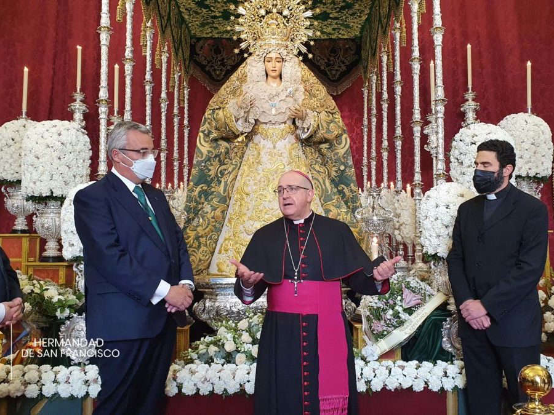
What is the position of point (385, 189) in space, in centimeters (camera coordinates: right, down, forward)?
(130, -21, 660)

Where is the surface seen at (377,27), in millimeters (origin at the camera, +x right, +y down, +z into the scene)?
(1286, -2317, 7074)

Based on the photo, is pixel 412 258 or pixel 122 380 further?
pixel 412 258

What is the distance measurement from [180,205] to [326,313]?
12.1ft

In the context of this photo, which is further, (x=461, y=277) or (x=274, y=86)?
(x=274, y=86)

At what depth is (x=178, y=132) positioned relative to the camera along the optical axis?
7.83 meters

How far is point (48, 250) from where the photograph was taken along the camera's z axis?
18.8 feet

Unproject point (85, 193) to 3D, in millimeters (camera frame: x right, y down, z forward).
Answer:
(-846, -60, 2473)

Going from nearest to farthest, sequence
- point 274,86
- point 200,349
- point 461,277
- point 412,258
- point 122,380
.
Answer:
1. point 122,380
2. point 461,277
3. point 200,349
4. point 274,86
5. point 412,258

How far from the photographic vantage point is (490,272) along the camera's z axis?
2889mm

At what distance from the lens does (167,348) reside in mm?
2638

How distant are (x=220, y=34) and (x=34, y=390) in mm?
5653

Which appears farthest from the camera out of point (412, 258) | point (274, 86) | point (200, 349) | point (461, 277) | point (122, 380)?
point (412, 258)

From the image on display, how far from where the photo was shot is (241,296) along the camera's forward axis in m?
2.69

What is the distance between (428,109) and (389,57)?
1365 millimetres

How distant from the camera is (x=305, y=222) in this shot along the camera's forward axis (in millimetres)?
2829

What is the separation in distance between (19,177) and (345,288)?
379 centimetres

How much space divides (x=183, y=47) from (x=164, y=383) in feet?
19.1

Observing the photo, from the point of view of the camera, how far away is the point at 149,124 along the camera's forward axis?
20.2 ft

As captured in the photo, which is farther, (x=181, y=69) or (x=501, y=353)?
(x=181, y=69)

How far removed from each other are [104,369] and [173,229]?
730 millimetres

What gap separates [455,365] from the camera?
3492 millimetres

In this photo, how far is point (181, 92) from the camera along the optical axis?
326 inches
